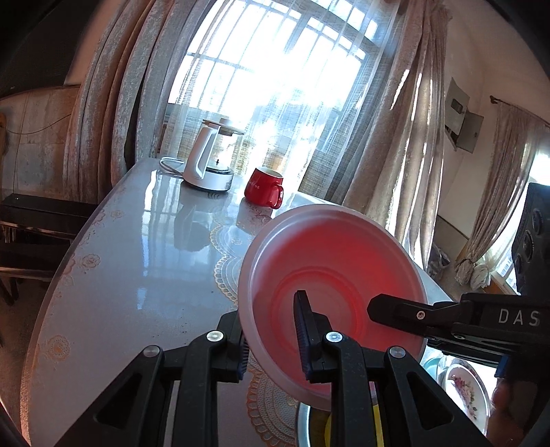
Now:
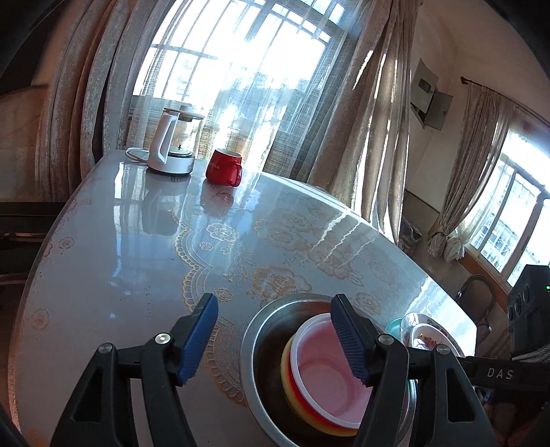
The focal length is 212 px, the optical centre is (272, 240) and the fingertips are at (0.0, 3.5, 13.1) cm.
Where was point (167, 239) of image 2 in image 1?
[204, 263]
